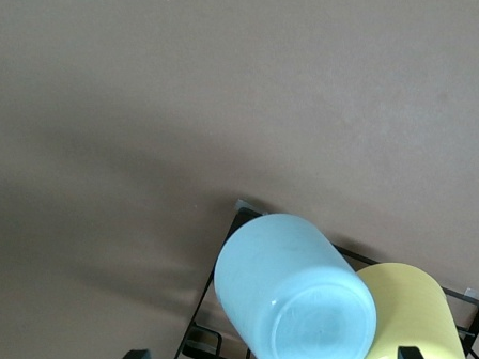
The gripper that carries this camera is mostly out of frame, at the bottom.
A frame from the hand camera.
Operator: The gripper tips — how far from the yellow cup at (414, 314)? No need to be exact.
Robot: 9 cm
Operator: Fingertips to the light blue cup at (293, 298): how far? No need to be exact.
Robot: 3 cm
